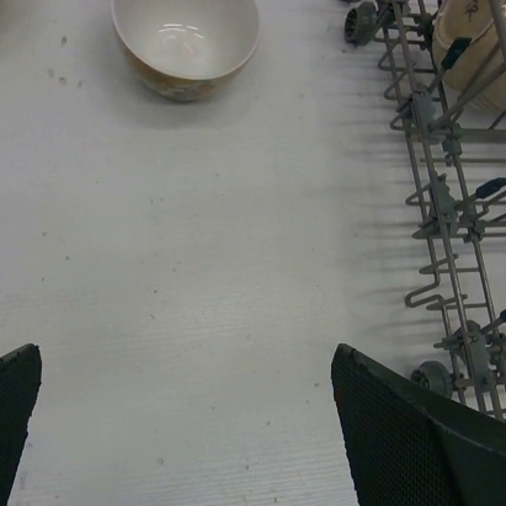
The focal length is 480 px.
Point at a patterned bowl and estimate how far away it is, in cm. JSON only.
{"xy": [187, 47], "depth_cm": 41.7}
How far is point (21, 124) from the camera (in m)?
0.38
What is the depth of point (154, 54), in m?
0.41
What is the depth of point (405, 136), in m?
0.41
